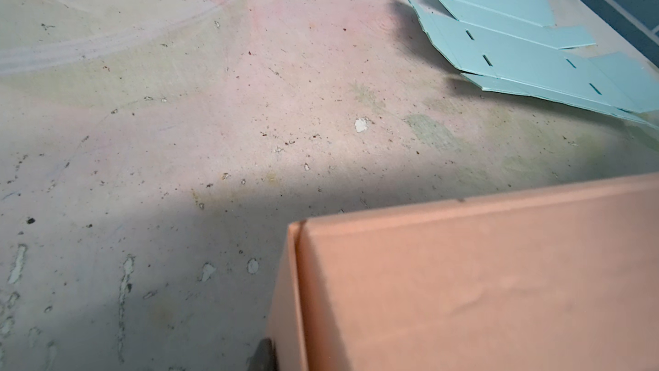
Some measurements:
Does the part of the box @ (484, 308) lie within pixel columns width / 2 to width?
yes
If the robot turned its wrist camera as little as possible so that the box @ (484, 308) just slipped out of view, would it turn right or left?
left
